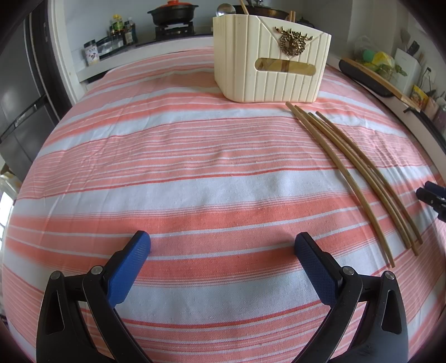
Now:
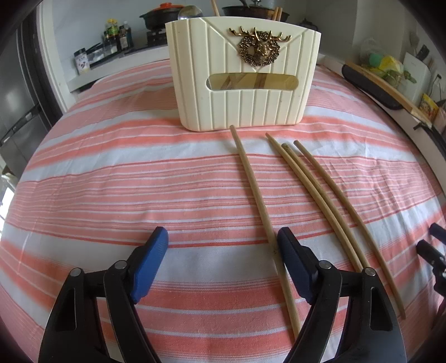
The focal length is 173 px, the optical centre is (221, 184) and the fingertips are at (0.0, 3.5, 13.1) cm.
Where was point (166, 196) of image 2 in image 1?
[235, 140]
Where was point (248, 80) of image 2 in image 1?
[276, 65]
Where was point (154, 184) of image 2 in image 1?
[219, 134]
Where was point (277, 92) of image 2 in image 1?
[301, 76]
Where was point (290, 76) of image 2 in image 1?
[310, 65]
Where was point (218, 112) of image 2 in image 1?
[259, 88]
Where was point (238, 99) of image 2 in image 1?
[275, 79]
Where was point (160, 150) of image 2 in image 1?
[215, 113]
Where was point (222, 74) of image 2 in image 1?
[265, 59]
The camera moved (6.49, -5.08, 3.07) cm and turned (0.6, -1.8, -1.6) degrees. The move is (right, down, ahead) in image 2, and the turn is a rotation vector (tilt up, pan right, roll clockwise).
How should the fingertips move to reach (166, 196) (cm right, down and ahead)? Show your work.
Match in image 1: (235, 140)
Lens distortion: small
With the camera's turn undone = (235, 140) rotated by (-0.6, 1.8, 1.6) degrees = (242, 142)
Parallax in x = 242 − 166 = 76 px
Pixels from centre = 242 − 221 = 21 px
Depth = (focal length × move right − pixels from centre × move ahead) / parallax = (173 × 6.49 − 21 × 3.07) / 76 = (1122.77 − 64.47) / 76 = 1058.3 / 76 = 13.9 cm
Right of the camera ≈ -4.6 cm
Down from the camera ≈ 1.0 cm
From the fingertips = (right, down, depth) − fingertips = (-4.6, 1.0, 13.9) − (0.0, 3.5, 13.1) = (-4.6, -2.5, 0.8) cm
Would the fingertips close on that exact spot? no
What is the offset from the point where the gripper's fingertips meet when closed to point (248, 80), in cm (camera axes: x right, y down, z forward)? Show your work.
Match in image 1: (276, 65)
Lens distortion: too large to triangulate
Estimated depth ≈ 14.7 cm
Right of the camera ≈ 2.7 cm
Down from the camera ≈ -10.3 cm
From the fingertips = (right, down, depth) − fingertips = (2.7, -10.3, 14.7) − (0.0, 3.5, 13.1) = (2.7, -13.8, 1.6) cm
Would the fingertips close on that exact spot? no
